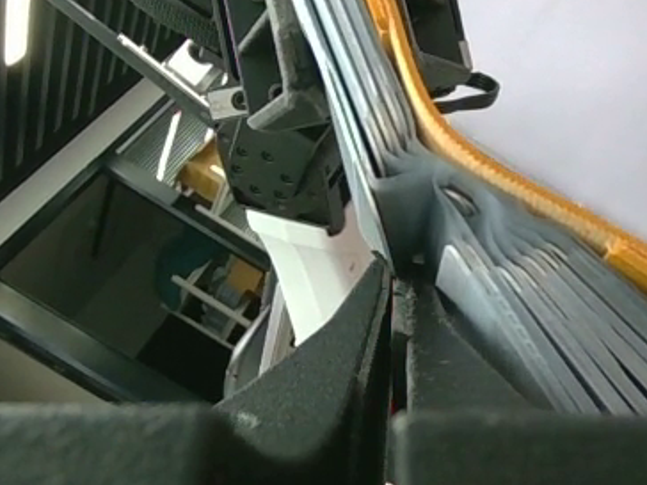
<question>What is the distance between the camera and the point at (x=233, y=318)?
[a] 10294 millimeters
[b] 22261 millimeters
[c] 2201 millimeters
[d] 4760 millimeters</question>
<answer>d</answer>
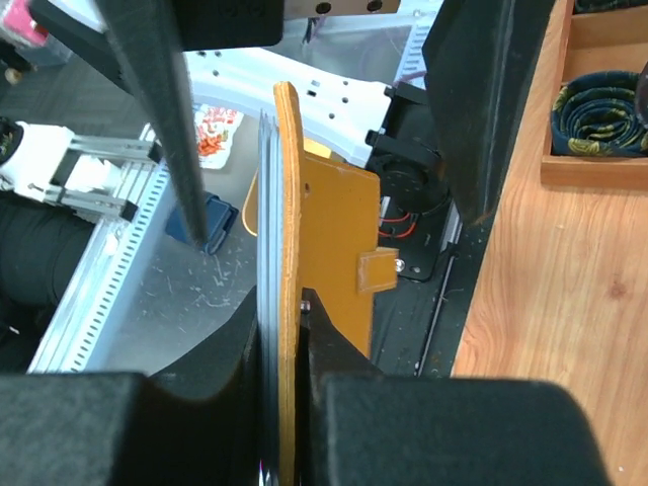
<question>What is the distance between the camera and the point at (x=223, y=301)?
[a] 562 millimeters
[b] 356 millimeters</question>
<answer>a</answer>
